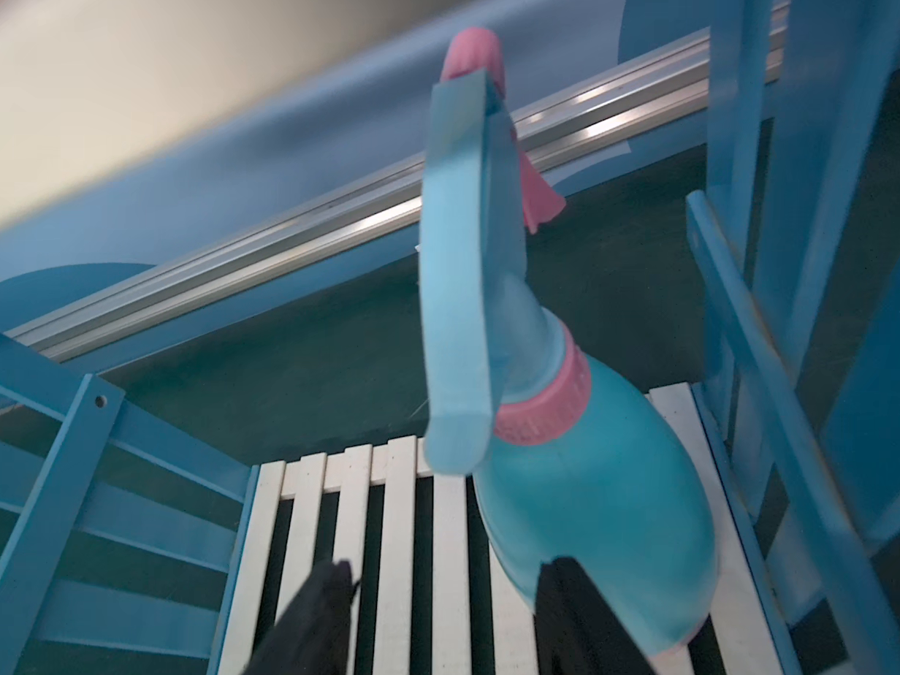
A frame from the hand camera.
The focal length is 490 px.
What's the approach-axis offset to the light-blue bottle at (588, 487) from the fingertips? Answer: 4.0 cm.
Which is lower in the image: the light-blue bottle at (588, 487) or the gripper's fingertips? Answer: The gripper's fingertips.
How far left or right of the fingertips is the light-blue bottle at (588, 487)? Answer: Right 4.1 cm.
